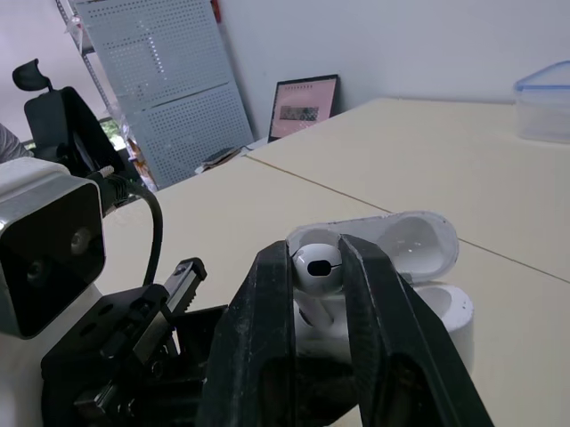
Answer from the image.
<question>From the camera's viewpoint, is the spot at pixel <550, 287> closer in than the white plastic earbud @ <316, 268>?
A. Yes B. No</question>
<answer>B</answer>
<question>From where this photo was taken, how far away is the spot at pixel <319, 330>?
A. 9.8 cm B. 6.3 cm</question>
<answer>A</answer>
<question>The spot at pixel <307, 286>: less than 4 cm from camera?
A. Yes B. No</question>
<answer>B</answer>
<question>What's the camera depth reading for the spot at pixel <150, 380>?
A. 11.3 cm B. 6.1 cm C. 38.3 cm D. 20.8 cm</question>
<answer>A</answer>
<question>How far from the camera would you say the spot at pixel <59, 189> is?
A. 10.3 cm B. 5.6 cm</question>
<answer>A</answer>
